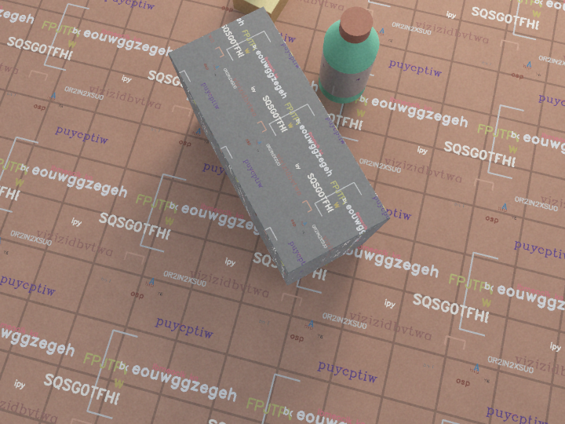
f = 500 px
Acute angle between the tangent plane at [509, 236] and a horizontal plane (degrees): 0°
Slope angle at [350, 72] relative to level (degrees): 90°
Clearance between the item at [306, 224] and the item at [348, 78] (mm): 48 millimetres
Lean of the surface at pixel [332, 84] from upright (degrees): 0°
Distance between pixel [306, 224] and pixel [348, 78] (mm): 194 millimetres
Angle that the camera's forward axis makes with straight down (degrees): 12°
